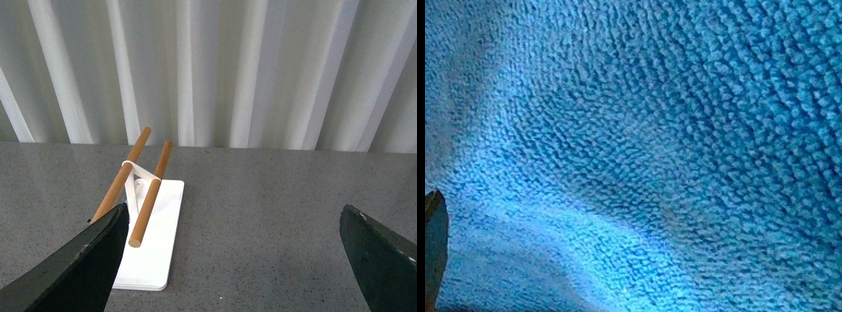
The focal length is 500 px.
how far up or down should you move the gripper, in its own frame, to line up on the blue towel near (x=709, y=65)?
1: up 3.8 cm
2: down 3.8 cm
1
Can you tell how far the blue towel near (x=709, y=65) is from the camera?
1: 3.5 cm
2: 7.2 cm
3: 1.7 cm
2
